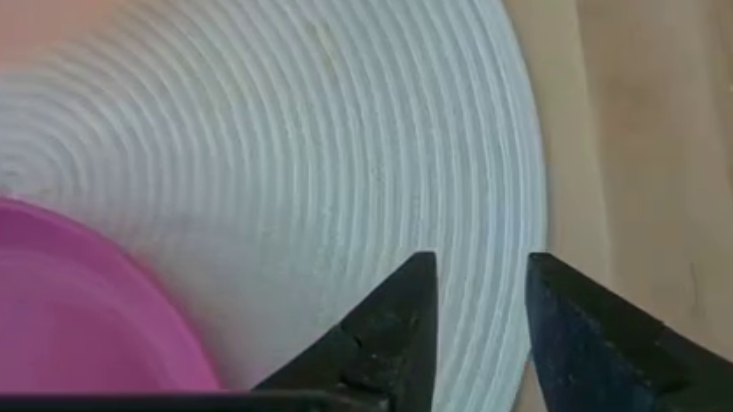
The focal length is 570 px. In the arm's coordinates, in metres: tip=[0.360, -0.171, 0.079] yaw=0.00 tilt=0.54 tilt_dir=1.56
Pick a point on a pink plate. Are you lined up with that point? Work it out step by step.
Pink plate: pixel (14, 309)
Spot straight below the gripper: (461, 280)
Gap right in the image ≈ -0.144 m
Gap up in the image ≈ -0.010 m
Image right, in the arm's axes = (cos(yaw), sin(yaw)) = (cos(0.00), sin(0.00)) = (1.000, 0.000)
Image up, in the arm's axes = (-sin(yaw), cos(yaw)) = (0.000, 1.000)
Move = gap right × image right + gap up × image up = -0.144 × (1.000, 0.000) + (-0.010) × (0.000, 1.000) = (-0.144, -0.010) m
New position = tip + move = (0.360, -0.171) + (-0.144, -0.010) = (0.216, -0.181) m
Length of the move = √((-0.144)² + (-0.010)²) = 0.144 m
Lined up (within 0.02 m)? 0.144 ≥ 0.02, so no
